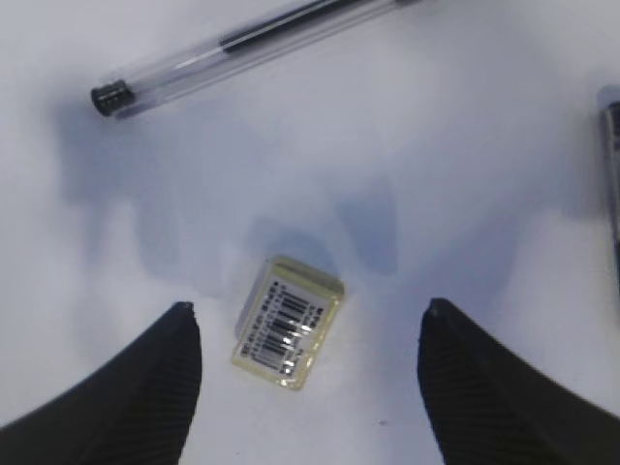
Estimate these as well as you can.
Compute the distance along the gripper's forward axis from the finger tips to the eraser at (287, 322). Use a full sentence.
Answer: Counting only the direction the gripper points, the eraser at (287, 322) is ahead of the jaw tips by 0.2 in.
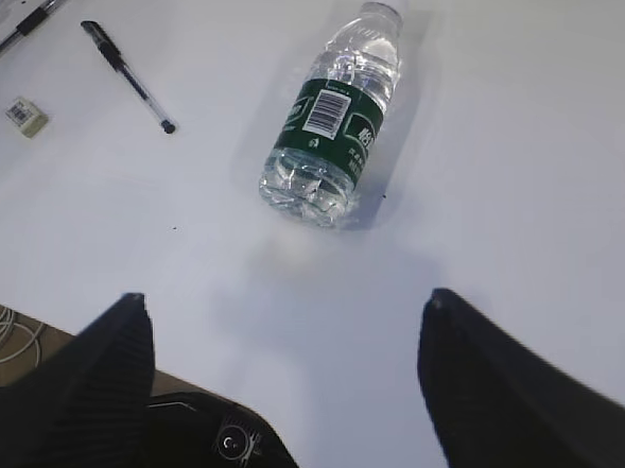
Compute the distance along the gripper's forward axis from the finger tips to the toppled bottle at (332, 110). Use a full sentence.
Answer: Counting only the direction the gripper points, the toppled bottle at (332, 110) is ahead of the jaw tips by 8.6 in.
